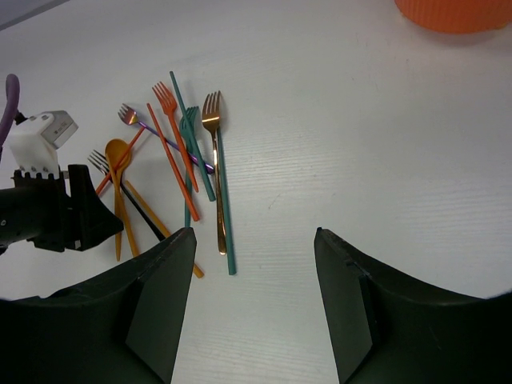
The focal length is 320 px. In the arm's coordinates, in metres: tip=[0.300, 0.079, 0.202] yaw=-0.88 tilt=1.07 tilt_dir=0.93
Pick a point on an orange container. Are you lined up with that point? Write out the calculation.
Orange container: pixel (450, 16)
Going straight down, the gripper lands at: (331, 239)
Offset right in the picture ≈ 0.119 m
Offset up in the picture ≈ 0.187 m
Picture right, in the arm's axes = (cos(yaw), sin(yaw)) = (cos(-0.88), sin(-0.88)) = (0.637, -0.771)
Picture up, in the arm's axes = (-sin(yaw), cos(yaw)) = (0.771, 0.637)
Move = offset right × picture right + offset up × picture up = 0.119 × (0.637, -0.771) + 0.187 × (0.771, 0.637) = (0.220, 0.027) m
Target = tip + move = (0.300, 0.079) + (0.220, 0.027) = (0.520, 0.106) m
Distance to move = √(0.220² + 0.027²) = 0.222 m
Lined up (within 0.02 m)? 0.222 ≥ 0.02, so no
